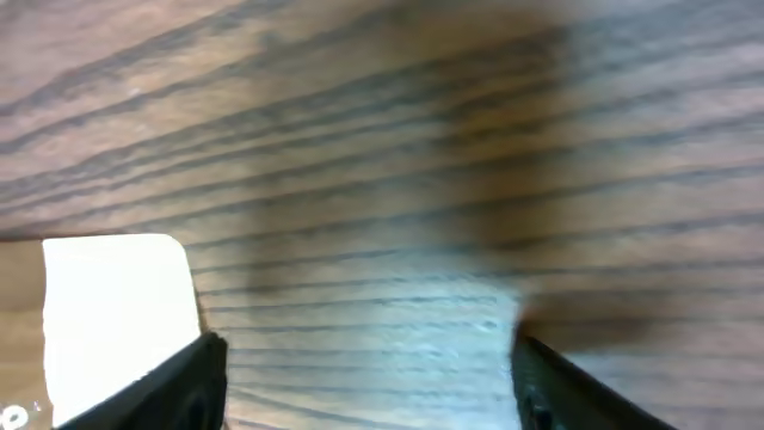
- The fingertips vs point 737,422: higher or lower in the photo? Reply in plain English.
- The fingertips are higher in the photo.
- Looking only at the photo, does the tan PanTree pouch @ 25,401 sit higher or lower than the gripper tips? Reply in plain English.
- In the photo, the tan PanTree pouch @ 25,401 appears lower than the gripper tips.
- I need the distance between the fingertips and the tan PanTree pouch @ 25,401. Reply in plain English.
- The Euclidean distance from the gripper fingertips to the tan PanTree pouch @ 25,401 is 4.2 in.
